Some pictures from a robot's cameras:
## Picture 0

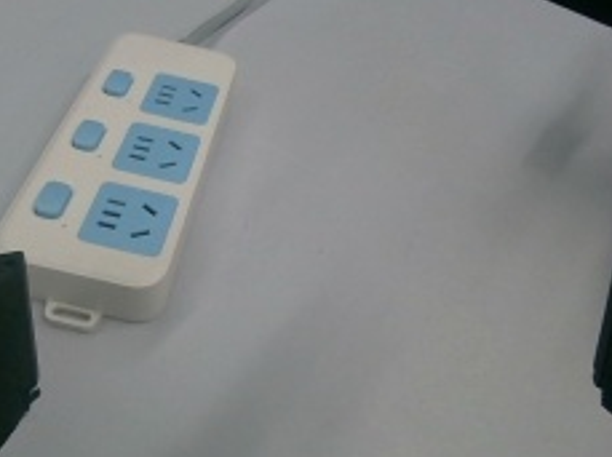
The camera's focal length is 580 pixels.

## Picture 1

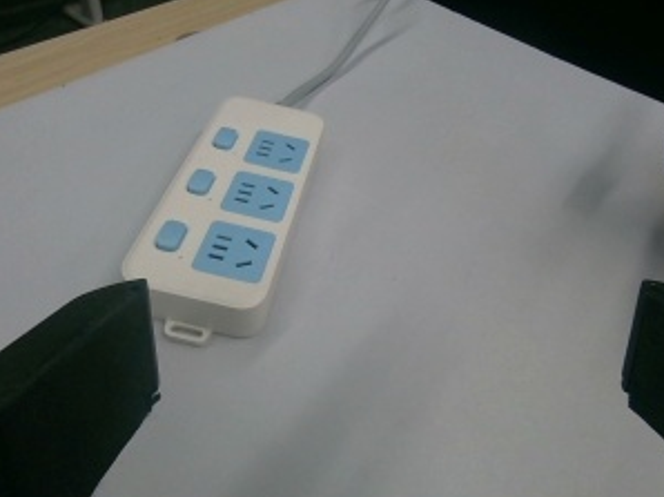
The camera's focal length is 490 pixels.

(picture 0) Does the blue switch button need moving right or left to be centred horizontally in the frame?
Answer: right
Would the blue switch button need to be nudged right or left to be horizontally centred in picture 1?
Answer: right
